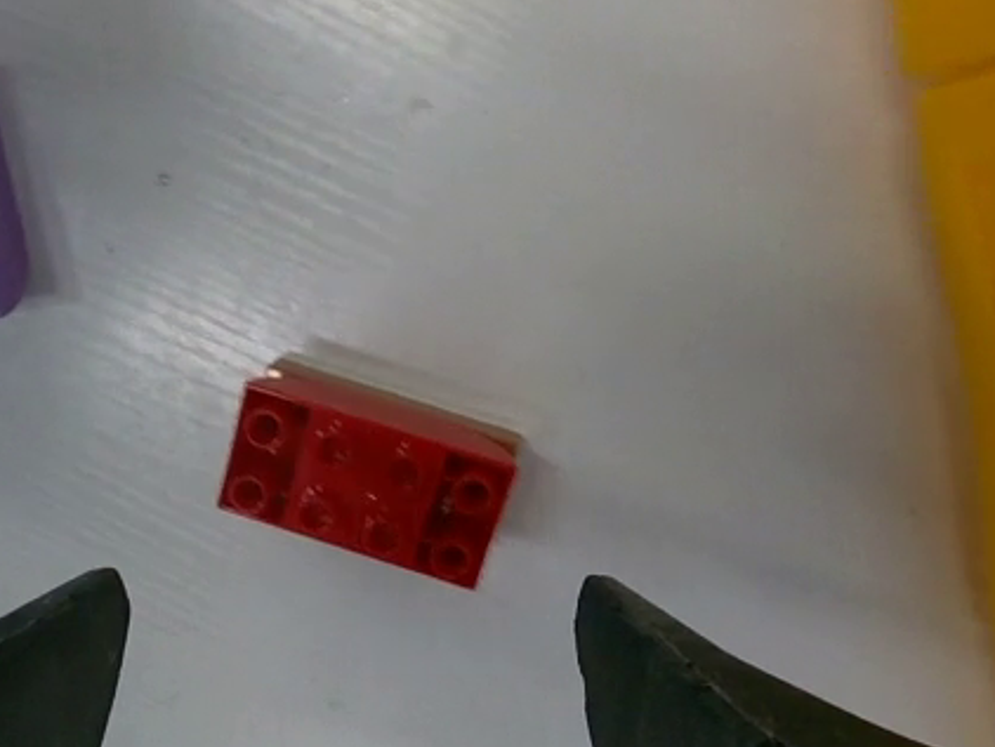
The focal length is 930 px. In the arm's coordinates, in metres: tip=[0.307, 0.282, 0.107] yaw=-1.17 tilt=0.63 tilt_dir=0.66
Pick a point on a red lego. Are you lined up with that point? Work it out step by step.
Red lego: at (368, 481)
Spot straight below the gripper: (409, 493)
Gap right in the picture ≈ -0.009 m
Gap up in the picture ≈ 0.003 m
Picture right, in the arm's axes = (cos(yaw), sin(yaw)) = (cos(-1.17), sin(-1.17)) = (0.390, -0.921)
Picture up, in the arm's axes = (-sin(yaw), cos(yaw)) = (0.921, 0.390)
Move = gap right · picture right + gap up · picture up = -0.009 · (0.390, -0.921) + 0.003 · (0.921, 0.390) = (-0.001, 0.009) m
New position = tip + move = (0.307, 0.282) + (-0.001, 0.009) = (0.306, 0.291) m
Distance to move = √((-0.001)² + 0.009²) = 0.009 m
Lined up (within 0.02 m)? 0.009 < 0.02, so yes
